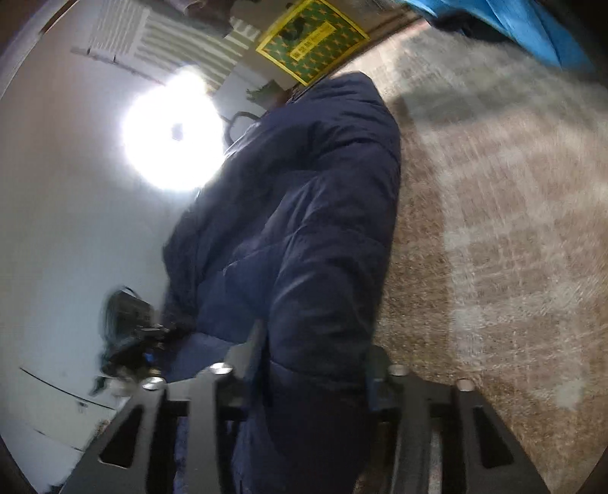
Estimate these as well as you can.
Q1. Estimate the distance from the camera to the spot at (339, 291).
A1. ~100 mm

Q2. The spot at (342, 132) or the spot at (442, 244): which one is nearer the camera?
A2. the spot at (442, 244)

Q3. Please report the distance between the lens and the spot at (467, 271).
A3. ~86 mm

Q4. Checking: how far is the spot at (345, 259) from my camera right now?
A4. ~105 mm

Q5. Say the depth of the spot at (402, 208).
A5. ~128 mm

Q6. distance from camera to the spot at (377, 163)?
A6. ~125 mm

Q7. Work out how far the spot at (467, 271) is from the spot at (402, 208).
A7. ~57 mm

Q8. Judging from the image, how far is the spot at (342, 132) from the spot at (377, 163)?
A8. ~35 mm

